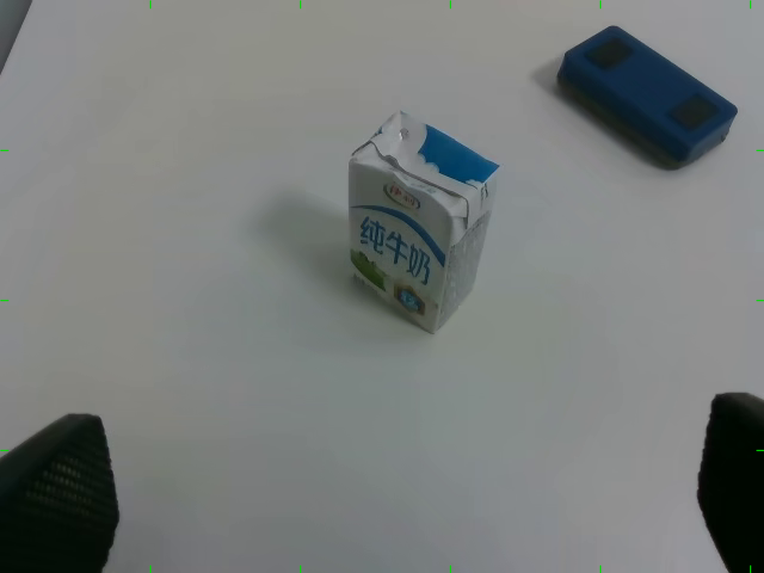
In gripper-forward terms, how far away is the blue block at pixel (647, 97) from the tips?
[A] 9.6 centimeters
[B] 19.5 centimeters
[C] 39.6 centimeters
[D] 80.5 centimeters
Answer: C
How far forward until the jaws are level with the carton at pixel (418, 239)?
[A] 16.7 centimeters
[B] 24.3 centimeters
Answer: B
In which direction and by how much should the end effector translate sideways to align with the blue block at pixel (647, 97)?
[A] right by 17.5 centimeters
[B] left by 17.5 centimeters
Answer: A
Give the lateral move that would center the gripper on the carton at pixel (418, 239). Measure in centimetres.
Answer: Right by 1.6 centimeters
